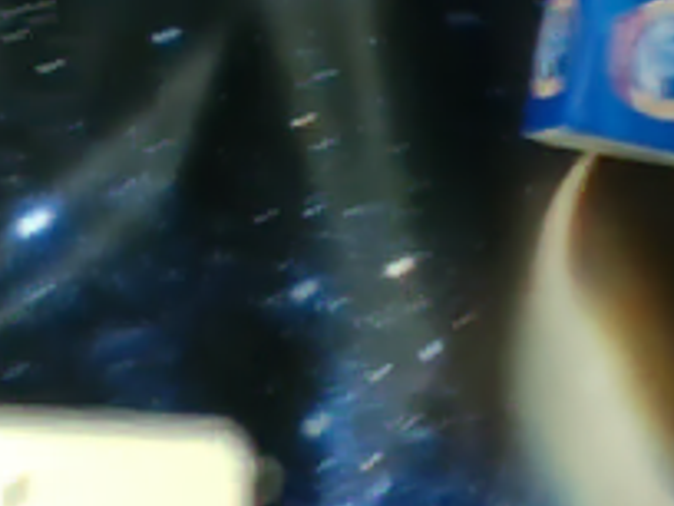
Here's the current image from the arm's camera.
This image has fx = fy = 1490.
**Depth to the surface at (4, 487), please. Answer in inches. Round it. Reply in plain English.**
It's about 15 inches away.

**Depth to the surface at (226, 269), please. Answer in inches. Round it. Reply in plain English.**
It's about 16 inches away.

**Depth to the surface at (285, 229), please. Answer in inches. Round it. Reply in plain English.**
It's about 17 inches away.

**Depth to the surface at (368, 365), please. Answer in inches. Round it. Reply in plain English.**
It's about 17 inches away.

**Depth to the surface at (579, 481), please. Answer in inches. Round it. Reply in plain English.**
It's about 17 inches away.

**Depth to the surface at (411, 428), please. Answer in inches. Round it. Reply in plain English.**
It's about 17 inches away.

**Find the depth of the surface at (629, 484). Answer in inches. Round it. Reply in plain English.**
It's roughly 17 inches from the lens.

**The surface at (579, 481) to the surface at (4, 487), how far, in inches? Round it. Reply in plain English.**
Roughly 6 inches.

